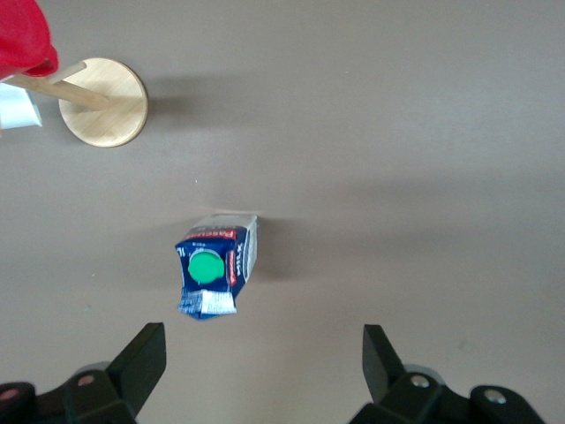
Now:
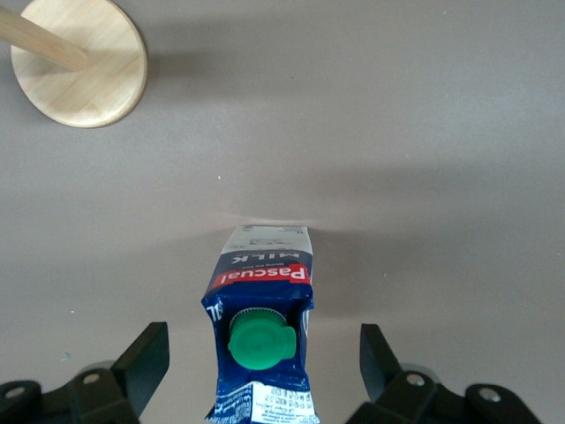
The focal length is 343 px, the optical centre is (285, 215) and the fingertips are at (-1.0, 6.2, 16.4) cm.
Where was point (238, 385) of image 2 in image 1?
[194, 291]
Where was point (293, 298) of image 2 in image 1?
[223, 245]
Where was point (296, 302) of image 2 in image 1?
[225, 247]
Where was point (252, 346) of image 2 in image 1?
[200, 269]
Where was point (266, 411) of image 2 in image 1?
[209, 307]
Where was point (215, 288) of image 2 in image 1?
[183, 241]
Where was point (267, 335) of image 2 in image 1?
[208, 264]
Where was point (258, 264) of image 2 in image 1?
[209, 230]
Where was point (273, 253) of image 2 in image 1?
[221, 226]
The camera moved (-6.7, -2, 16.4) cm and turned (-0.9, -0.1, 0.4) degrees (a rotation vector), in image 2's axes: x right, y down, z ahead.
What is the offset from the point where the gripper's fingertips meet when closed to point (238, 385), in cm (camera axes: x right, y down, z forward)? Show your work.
Match in image 1: (194, 291)
Lens distortion: small
Without the rotation = (194, 291) rotated by (0.9, 0.1, -0.4) degrees = (195, 286)
Parallax in y = 286 - 385 = -99 px
Pixels from centre = 286 - 215 = 71 px
Depth = (focal length * move down - pixels from centre * move ahead) / parallax = (343 * (-2) - 71 * 16.4) / (-99) = (-686 - 1164.4) / (-99) = -1850.4 / (-99) = 18.7 cm
Right of the camera = (x - centre x) * depth / focal length = (238 - 285) * 18.7 / 343 = -2.6 cm
Down from the camera = (y - centre y) * depth / focal length = (385 - 215) * 18.7 / 343 = 9.3 cm
Offset = (right, down, depth) - fingertips = (-2.6, 9.3, 18.7) - (-1.0, 6.2, 16.4) = (-1.6, 3.1, 2.3) cm
Would the fingertips close on that exact spot? no
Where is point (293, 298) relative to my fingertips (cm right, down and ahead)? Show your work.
Match in image 1: (223, 245)
Lens distortion: small
Without the rotation = (223, 245) rotated by (0.9, 0.1, -0.4) degrees = (224, 240)
Parallax in x = 224 - 293 = -69 px
Pixels from centre = 224 - 285 = -61 px
Depth = (focal length * move right - pixels from centre * move ahead) / parallax = (343 * (-6.7) - (-61) * 16.4) / (-69) = (-2298.1 - (-1000.4)) / (-69) = -1297.7 / (-69) = 18.8 cm
Right of the camera = (x - centre x) * depth / focal length = (293 - 285) * 18.8 / 343 = 0.4 cm
Down from the camera = (y - centre y) * depth / focal length = (298 - 215) * 18.8 / 343 = 4.5 cm
Offset = (right, down, depth) - fingertips = (0.4, 4.5, 18.8) - (-1.0, 6.2, 16.4) = (1.4, -1.7, 2.4) cm
Would the fingertips close on that exact spot? no
